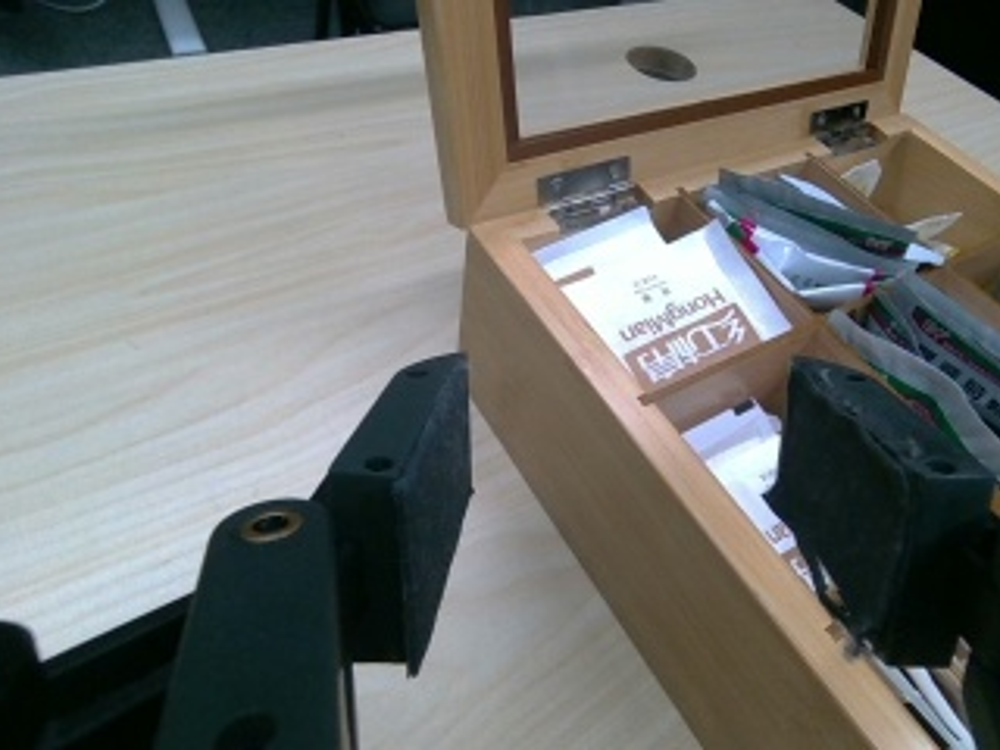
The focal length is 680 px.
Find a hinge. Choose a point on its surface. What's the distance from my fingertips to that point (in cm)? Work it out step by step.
Where the fingertips would meet: at (629, 420), depth ≈ 11.4 cm
Hinge: at (589, 195), depth ≈ 23.1 cm
Forward = object depth - fingertip depth = 23.1 - 11.4 = 11.7 cm
Right of the fingertips ≈ -0.4 cm
Down from the fingertips ≈ -6.9 cm
Straight-line distance = √(forward² + right² + down²) = √(11.7² + (-0.4)² + (-6.9)²) = 13.6 cm
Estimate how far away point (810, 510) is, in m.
0.096
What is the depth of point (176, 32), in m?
1.482
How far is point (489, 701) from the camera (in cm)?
19.4
